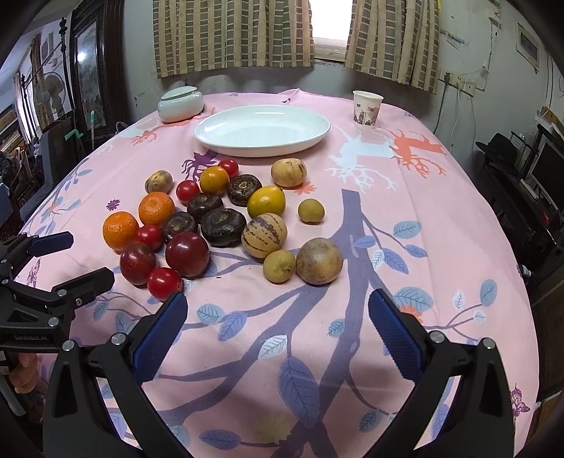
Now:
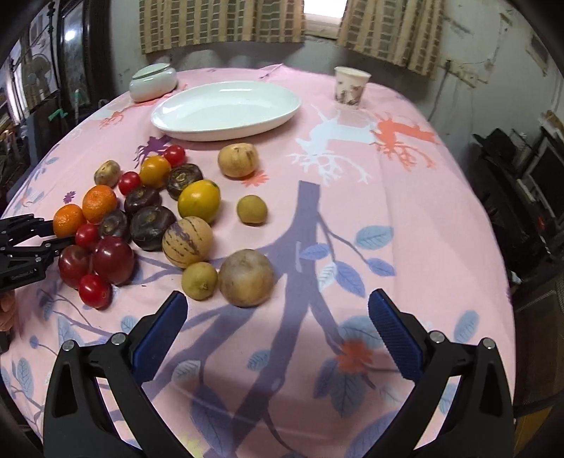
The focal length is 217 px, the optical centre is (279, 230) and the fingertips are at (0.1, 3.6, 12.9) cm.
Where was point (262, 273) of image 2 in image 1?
[336, 253]
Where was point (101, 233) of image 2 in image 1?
[167, 232]
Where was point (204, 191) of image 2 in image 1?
[272, 195]
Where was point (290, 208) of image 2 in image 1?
[338, 210]
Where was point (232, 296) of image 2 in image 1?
[313, 274]
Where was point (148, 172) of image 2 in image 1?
[210, 179]
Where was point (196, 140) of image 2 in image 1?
[242, 156]
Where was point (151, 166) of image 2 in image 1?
[212, 175]
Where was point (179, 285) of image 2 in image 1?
[259, 272]
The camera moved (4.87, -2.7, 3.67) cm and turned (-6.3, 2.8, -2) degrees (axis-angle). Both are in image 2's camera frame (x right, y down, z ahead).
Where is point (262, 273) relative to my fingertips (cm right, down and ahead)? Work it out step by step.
In image 1: (336, 253)
Lens distortion: small
With the camera's turn undone = (336, 253) rotated by (6.3, -2.8, 2) degrees = (324, 231)
Disparity in x = 324 - 262 = 62 px
Pixels from centre = 324 - 279 = 45 px
Depth = (focal length * move right - pixels from centre * move ahead) / disparity = (217 * 4.87 - 45 * 3.67) / 62 = (1056.79 - 165.15) / 62 = 891.64 / 62 = 14.4 cm
Right of the camera = (x - centre x) * depth / focal length = (262 - 279) * 14.4 / 217 = -1.1 cm
Down from the camera = (y - centre y) * depth / focal length = (273 - 230) * 14.4 / 217 = 2.9 cm
Offset = (right, down, depth) - fingertips = (-1.1, 2.9, 14.4) - (0.1, 3.6, 12.9) = (-1.2, -0.7, 1.5) cm
Between the fingers? no
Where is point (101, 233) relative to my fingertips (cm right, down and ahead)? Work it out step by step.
In image 1: (167, 232)
Lens distortion: too large to triangulate
Depth by eye ≈ 15.8 cm
Right of the camera ≈ -17.2 cm
Down from the camera ≈ 0.3 cm
Offset = (right, down, depth) - fingertips = (-17.2, 0.3, 15.8) - (0.1, 3.6, 12.9) = (-17.3, -3.3, 2.9) cm
Between the fingers? no
